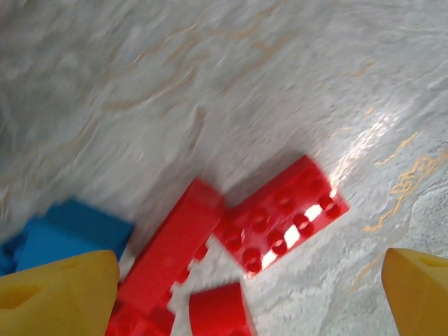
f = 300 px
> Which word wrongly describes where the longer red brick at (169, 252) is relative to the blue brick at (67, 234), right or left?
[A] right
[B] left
[B]
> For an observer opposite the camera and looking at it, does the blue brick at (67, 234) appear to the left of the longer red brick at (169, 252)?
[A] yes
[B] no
[B]
